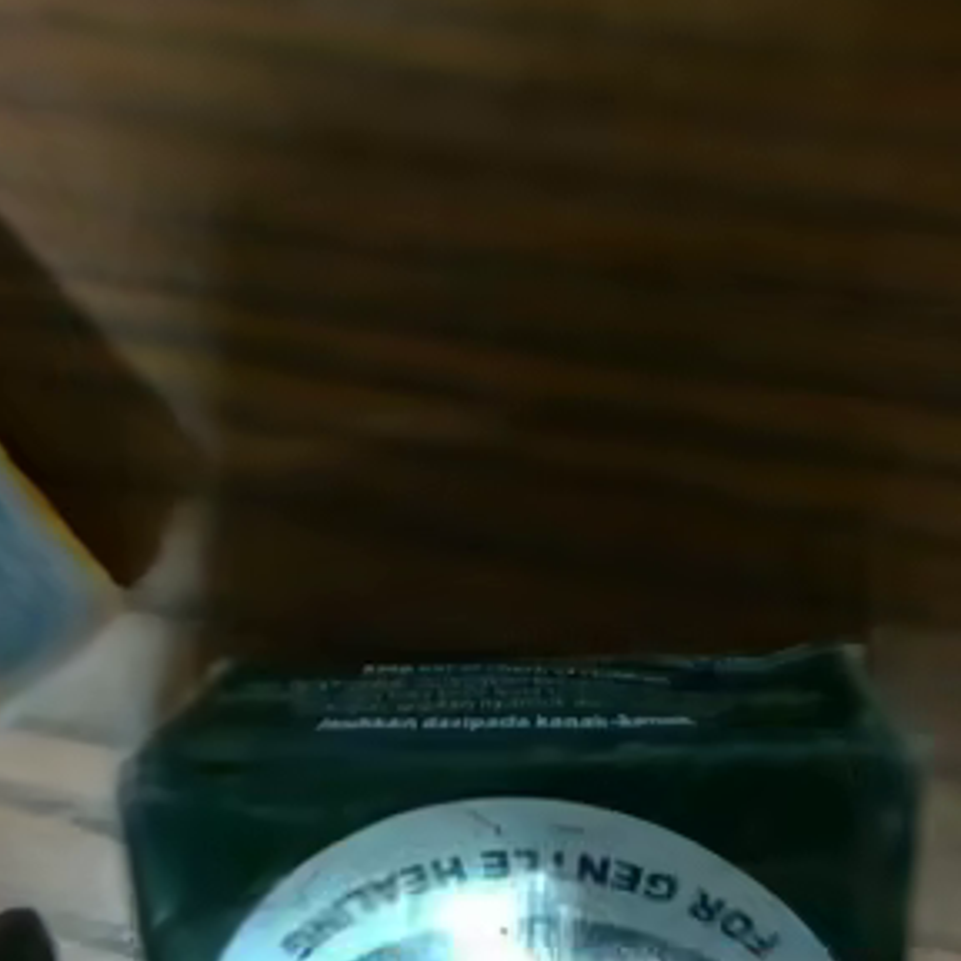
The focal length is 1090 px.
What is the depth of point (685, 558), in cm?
10.1
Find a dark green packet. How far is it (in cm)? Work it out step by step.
Pixel: (525, 875)
Edge pixels: (141, 917), (905, 917)
Size in pixels = 905 − 141 = 764 px
True size ≈ 5.5 cm
Depth = focal length × true size ÷ size in pixels = 1090 × 5.5 ÷ 764 = 7.8 cm
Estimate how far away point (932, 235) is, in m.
0.092
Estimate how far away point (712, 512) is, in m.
0.100
